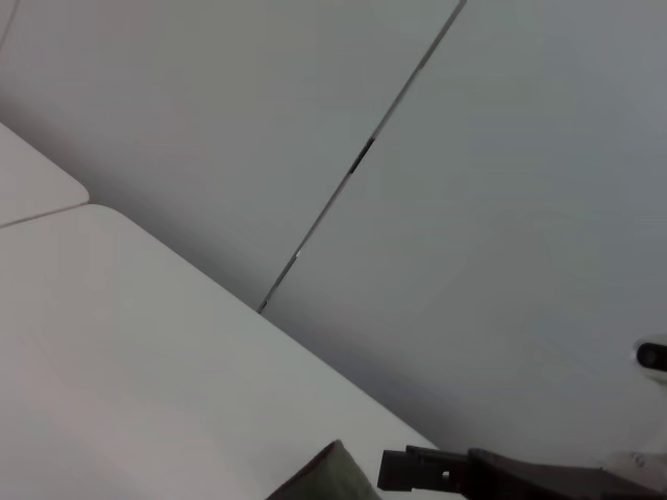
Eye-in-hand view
Input: Quick one: depth of point (630, 407)?
Output: 0.620 meters
Input: Quick one: depth of point (594, 422)?
Output: 0.634 meters
Input: Quick one: depth of point (583, 216)?
Output: 0.581 meters
Input: Quick one: depth of point (628, 75)?
Output: 0.540 meters
